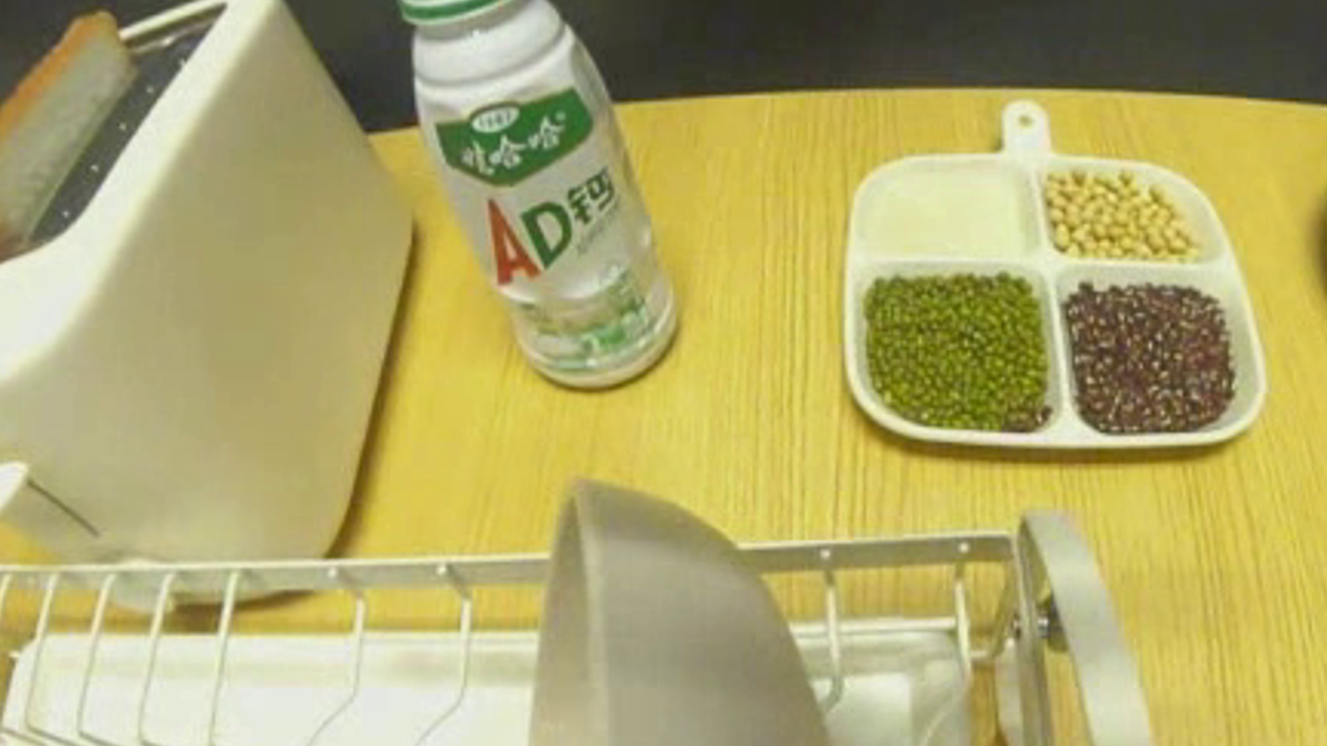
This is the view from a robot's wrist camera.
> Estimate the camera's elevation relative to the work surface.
0.302 m
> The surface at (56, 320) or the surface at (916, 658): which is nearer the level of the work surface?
the surface at (916, 658)
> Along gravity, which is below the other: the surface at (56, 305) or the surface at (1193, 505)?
the surface at (1193, 505)
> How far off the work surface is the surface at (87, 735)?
0.017 m
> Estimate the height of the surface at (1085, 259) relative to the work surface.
0.018 m
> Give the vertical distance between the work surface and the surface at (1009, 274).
0.015 m
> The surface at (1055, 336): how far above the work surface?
0.018 m
